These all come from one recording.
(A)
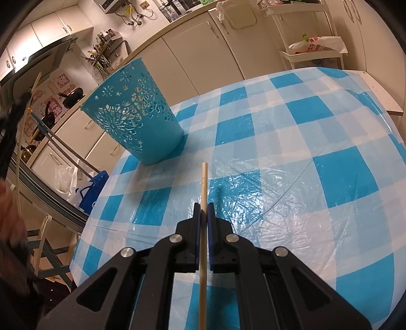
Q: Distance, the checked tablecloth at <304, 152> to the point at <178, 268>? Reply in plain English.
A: The distance of the checked tablecloth at <304, 152> from the point at <178, 268> is about 15 cm.
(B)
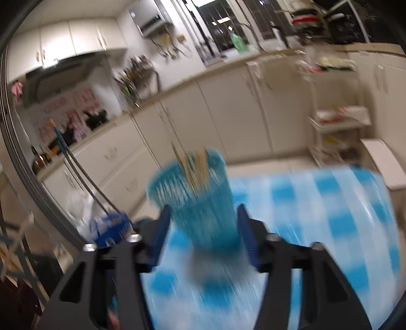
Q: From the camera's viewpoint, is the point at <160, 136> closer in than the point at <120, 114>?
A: Yes
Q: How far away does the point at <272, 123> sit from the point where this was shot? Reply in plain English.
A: In this image, the depth of the point at <272, 123> is roughly 97 cm.
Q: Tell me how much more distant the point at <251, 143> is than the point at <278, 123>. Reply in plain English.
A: From the camera, the point at <251, 143> is more distant than the point at <278, 123> by 19 cm.
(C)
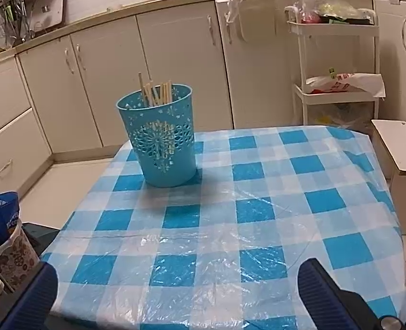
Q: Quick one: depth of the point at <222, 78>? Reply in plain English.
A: From the look of it, the point at <222, 78> is 137 cm from the camera.
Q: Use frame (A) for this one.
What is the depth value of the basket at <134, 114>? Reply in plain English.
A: The estimated depth of the basket at <134, 114> from the camera is 19 cm.
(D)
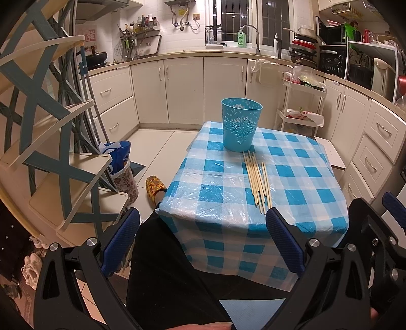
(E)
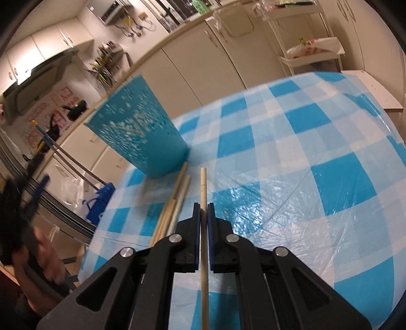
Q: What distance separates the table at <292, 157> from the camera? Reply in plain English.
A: The depth of the table at <292, 157> is 15 cm.
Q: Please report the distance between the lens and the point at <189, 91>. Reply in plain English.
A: The point at <189, 91> has a depth from the camera of 109 cm.
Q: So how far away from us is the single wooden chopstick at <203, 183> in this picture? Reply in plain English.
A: In this image, the depth of the single wooden chopstick at <203, 183> is roughly 15 cm.
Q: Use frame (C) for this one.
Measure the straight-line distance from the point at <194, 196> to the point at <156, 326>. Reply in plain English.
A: The estimated distance from the point at <156, 326> to the point at <194, 196> is 25 cm.
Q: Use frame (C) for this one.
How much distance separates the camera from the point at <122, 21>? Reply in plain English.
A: In camera coordinates, the point at <122, 21> has a depth of 127 cm.
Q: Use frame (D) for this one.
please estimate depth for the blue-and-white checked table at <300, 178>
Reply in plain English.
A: The distance from the camera to the blue-and-white checked table at <300, 178> is 41 cm.
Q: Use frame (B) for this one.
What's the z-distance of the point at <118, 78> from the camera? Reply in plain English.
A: The z-distance from the camera to the point at <118, 78> is 152 cm.
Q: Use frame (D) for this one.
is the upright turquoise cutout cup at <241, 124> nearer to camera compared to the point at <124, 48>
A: Yes
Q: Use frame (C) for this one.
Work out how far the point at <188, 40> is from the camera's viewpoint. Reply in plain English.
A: The depth at the point at <188, 40> is 129 cm.
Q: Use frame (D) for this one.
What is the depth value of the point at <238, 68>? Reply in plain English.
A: Along the camera's viewing axis, the point at <238, 68> is 111 cm out.
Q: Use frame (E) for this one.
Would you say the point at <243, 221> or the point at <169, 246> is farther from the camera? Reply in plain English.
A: Of the point at <243, 221> and the point at <169, 246>, the camera is farther from the point at <243, 221>.
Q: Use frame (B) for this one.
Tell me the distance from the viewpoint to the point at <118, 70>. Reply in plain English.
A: Measured from the camera, the point at <118, 70> is 154 cm away.
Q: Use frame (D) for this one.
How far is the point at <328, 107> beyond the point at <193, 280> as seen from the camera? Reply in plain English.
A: Measured from the camera, the point at <328, 107> sits behind the point at <193, 280> by 66 cm.
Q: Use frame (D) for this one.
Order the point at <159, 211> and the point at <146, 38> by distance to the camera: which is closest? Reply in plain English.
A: Between the point at <159, 211> and the point at <146, 38>, the one closer to the camera is the point at <159, 211>.
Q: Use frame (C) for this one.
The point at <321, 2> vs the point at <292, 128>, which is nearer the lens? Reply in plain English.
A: The point at <321, 2> and the point at <292, 128> differ in depth, and the closer of them is the point at <292, 128>.
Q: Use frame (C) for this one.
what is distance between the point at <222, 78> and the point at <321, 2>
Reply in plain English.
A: Straight-line distance, the point at <222, 78> to the point at <321, 2>: 59 cm.
